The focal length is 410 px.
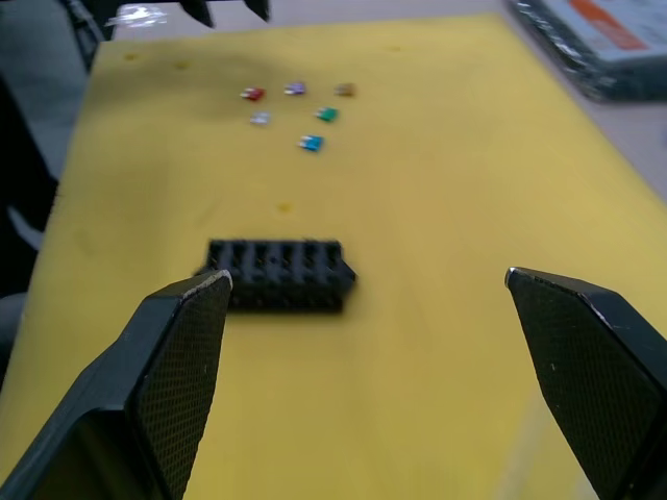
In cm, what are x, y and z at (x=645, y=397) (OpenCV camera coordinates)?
(4.7, 2.2, 5.9)

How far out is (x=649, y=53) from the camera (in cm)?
42.9

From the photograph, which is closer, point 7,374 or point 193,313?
point 193,313

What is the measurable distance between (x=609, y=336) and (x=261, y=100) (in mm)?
391

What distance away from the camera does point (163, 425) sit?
6.4 centimetres

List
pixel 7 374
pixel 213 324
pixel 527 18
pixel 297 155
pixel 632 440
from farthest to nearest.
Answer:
1. pixel 527 18
2. pixel 297 155
3. pixel 7 374
4. pixel 213 324
5. pixel 632 440

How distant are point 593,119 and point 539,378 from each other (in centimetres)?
39.7

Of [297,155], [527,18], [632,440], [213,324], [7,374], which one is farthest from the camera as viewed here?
[527,18]

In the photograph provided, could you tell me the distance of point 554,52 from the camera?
47.1cm

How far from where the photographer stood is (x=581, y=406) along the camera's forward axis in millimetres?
74

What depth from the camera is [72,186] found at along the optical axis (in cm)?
33.0

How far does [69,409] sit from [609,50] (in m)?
0.559

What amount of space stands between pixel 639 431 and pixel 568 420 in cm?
1.9

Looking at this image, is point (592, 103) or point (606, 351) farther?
point (592, 103)

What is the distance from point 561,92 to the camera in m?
0.418

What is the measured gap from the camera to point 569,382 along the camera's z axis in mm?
78

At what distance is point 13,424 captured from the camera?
0.223 meters

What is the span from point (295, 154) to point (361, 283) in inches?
5.64

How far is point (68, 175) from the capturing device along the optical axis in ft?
1.113

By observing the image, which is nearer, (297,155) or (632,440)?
(632,440)

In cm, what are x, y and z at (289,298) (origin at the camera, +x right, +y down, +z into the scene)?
(-2.7, 3.1, 25.6)

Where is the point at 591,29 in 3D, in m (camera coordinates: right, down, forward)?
(0.301, -0.255, 0.461)
